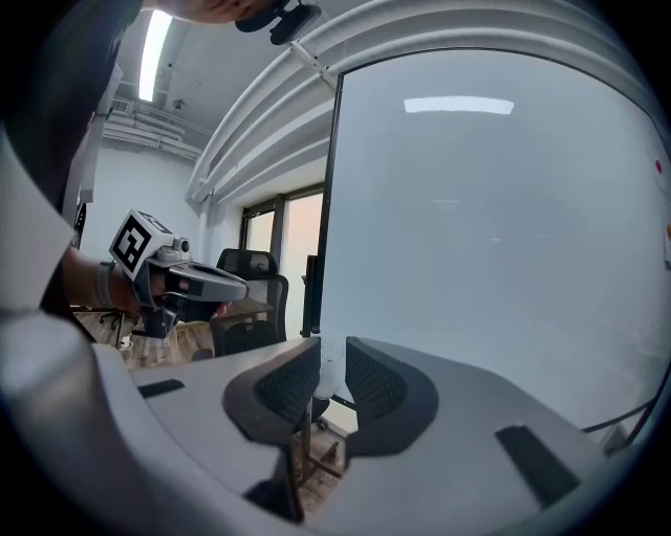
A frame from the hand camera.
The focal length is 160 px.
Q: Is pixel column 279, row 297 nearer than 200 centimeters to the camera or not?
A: Yes
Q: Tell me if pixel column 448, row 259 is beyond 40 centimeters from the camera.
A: No
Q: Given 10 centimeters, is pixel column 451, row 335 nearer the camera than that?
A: No
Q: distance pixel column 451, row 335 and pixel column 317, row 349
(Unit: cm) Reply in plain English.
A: I'd say 21.4 centimeters.
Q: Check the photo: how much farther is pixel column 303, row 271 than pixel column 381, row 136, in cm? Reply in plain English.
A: 115.4 centimeters farther.
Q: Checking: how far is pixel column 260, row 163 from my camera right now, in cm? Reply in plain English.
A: It's 130.9 centimeters away.
